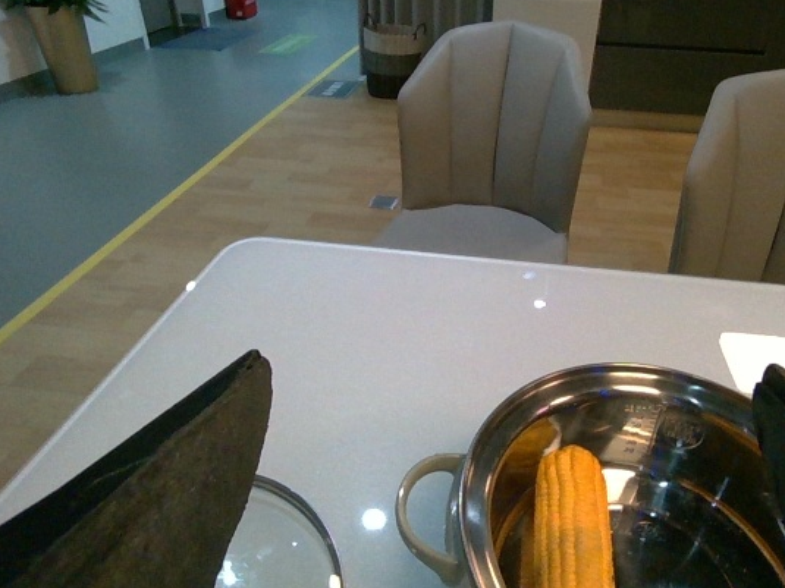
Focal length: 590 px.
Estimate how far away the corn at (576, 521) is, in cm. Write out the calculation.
Actual size ≈ 4.4 cm
Edges: (534, 521), (608, 521)
Size in the image = 608 - 534 = 74 px
Distance from the camera = focal length · actual size / size in the image = 590 · 4.4 / 74 = 35.1 cm
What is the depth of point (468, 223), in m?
1.53
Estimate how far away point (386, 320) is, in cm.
69.9
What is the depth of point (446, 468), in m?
0.37
